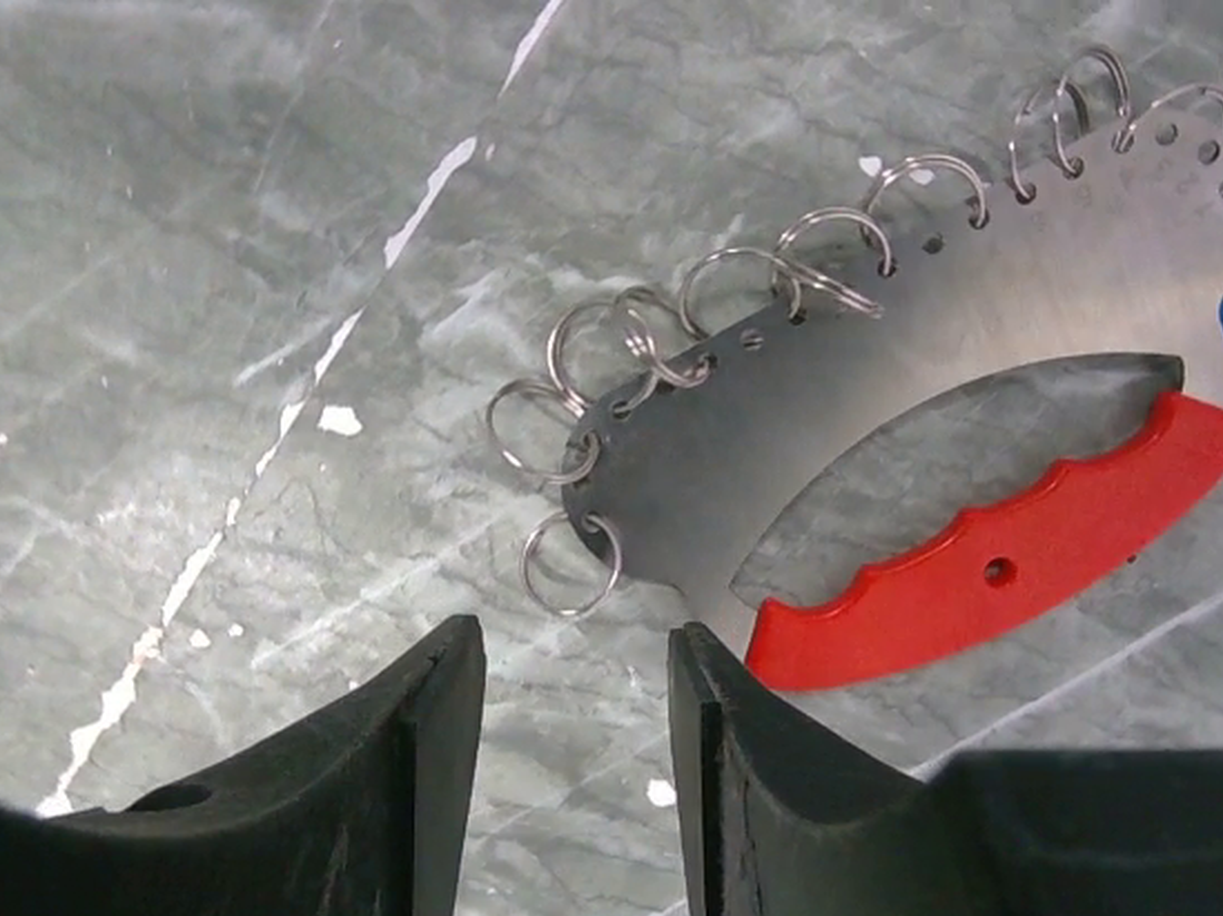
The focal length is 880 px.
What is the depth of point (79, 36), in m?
0.168
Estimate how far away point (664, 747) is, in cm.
20.4
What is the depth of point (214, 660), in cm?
19.7
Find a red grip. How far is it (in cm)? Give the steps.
Position in the image: (1010, 558)
Endpoints: (980, 509), (1035, 614)
Size in the image = sqrt((1035 - 980)**2 + (614 - 509)**2) = 119 px
Real size ~ 2.7 cm
Depth = focal length * real size / size in the image = 880 * 2.7 / 119 = 20.0 cm
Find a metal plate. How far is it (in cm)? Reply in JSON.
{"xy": [1119, 261], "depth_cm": 17.7}
